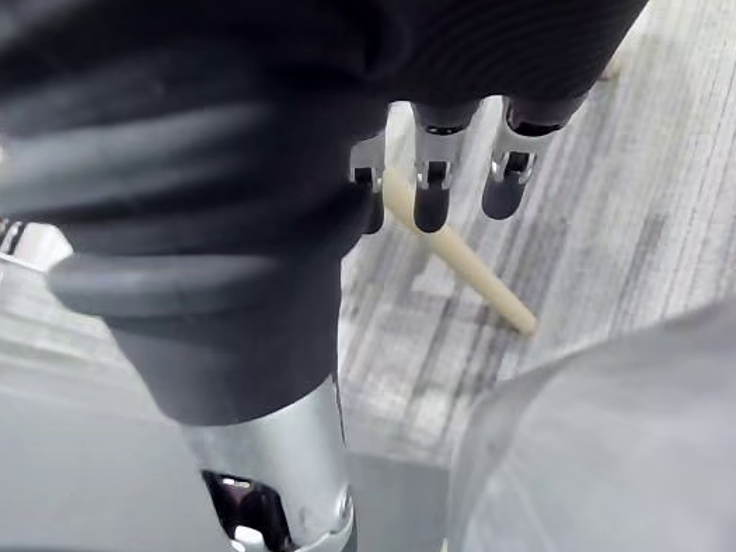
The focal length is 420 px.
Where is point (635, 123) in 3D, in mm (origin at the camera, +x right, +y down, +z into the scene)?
(313, -177, 507)

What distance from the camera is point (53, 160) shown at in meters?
0.044

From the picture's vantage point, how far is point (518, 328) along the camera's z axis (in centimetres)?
47.7

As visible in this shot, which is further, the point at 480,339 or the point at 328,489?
the point at 480,339

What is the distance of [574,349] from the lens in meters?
0.442

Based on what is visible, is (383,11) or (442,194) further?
(442,194)

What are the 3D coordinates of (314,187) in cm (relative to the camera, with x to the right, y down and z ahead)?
(-0.6, -1.0, 5.0)

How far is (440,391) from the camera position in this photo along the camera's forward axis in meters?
0.521

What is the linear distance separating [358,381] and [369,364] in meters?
0.030

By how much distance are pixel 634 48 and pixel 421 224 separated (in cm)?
53.3

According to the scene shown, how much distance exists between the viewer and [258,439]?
5.6 centimetres

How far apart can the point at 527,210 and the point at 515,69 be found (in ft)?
1.695

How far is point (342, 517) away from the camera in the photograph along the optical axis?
69 mm

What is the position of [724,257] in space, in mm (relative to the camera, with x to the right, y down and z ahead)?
(333, -17, 395)

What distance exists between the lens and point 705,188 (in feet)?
1.409

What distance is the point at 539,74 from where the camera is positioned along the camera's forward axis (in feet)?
0.255

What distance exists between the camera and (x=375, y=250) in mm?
716

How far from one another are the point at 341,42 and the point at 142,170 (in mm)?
24

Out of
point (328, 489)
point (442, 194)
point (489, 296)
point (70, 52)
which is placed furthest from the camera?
point (489, 296)

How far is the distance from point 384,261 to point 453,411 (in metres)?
0.277

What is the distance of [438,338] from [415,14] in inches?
20.73

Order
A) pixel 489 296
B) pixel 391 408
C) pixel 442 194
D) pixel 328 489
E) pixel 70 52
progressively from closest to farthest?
pixel 70 52, pixel 328 489, pixel 442 194, pixel 489 296, pixel 391 408
